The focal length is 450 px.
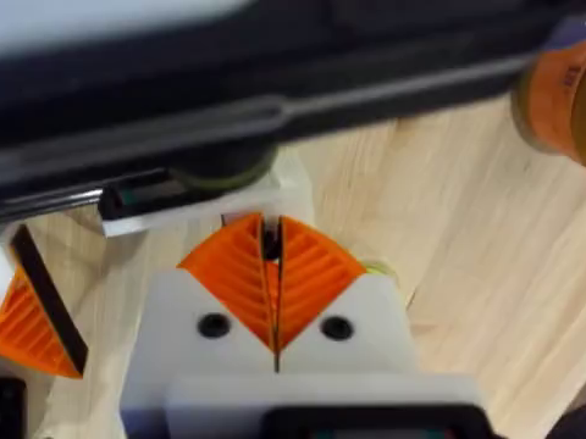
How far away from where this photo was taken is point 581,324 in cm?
57.4

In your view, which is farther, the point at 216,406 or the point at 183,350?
the point at 183,350

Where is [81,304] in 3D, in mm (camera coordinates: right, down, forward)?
(-197, 79, 404)

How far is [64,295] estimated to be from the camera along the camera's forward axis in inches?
15.60

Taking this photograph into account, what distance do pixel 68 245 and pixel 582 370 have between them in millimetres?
652

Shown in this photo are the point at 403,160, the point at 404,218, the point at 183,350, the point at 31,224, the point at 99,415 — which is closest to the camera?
the point at 183,350

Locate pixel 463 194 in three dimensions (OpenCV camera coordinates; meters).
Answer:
(0.162, -0.024, 0.440)

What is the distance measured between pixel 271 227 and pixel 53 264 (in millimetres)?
272

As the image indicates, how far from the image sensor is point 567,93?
0.339 m

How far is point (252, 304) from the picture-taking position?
15.8cm

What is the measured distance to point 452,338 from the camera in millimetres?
536

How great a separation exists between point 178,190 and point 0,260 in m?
0.085

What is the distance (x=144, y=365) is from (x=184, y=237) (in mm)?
276

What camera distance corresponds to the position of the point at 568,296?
544 mm

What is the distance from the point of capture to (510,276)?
19.98 inches

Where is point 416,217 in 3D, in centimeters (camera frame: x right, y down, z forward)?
(11.9, -0.2, 44.0)

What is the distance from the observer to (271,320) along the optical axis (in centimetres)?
15.5

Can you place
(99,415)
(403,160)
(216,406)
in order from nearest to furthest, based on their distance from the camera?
(216,406)
(403,160)
(99,415)

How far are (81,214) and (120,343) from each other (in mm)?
147

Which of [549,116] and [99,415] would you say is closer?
[549,116]

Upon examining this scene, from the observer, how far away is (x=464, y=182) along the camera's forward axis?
0.433 m

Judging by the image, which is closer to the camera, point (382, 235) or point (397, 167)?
point (397, 167)

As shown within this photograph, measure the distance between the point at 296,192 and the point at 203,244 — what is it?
4.6 centimetres
